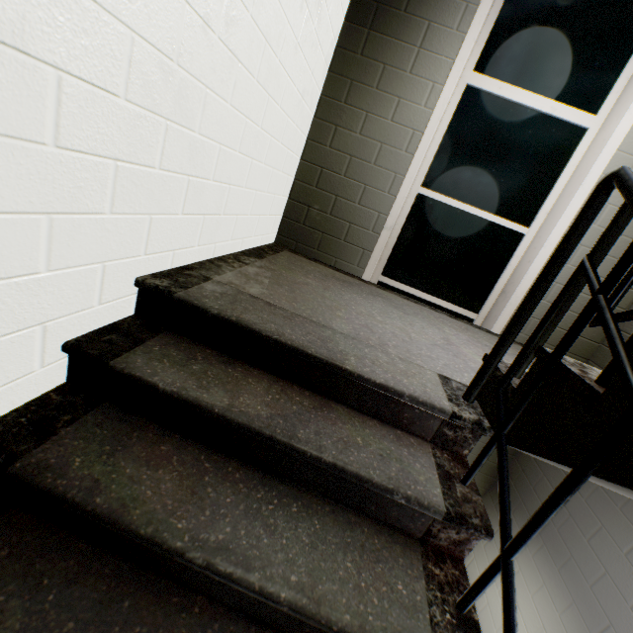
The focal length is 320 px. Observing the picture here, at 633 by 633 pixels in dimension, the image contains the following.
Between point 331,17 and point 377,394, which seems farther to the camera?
point 331,17

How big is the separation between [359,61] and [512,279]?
2187 mm

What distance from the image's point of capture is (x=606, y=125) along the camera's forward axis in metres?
2.37

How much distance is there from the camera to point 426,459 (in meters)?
1.17

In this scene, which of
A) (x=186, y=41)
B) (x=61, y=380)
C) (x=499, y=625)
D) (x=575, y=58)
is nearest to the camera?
(x=186, y=41)

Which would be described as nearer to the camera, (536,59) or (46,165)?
(46,165)

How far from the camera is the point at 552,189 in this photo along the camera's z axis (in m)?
2.61

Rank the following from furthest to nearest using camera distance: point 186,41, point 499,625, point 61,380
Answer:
point 499,625 → point 61,380 → point 186,41

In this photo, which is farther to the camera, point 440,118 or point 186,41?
point 440,118

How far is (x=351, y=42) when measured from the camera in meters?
2.42

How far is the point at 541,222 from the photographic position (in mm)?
2684

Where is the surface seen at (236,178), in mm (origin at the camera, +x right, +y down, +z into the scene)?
(-443, -768, 1761)

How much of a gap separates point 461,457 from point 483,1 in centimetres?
296

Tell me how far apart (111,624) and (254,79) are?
204 cm

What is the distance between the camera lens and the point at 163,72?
1.00 metres

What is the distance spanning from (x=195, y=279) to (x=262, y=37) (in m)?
1.15

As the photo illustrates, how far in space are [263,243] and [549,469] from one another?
312 cm

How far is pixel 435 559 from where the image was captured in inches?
40.1

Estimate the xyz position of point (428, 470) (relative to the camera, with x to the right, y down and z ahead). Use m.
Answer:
(0.40, 0.55, 1.12)

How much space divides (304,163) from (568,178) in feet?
7.08

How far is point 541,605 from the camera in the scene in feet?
7.59

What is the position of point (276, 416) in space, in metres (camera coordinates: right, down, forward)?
(-0.14, 0.35, 1.09)

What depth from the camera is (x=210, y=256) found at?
72.1 inches
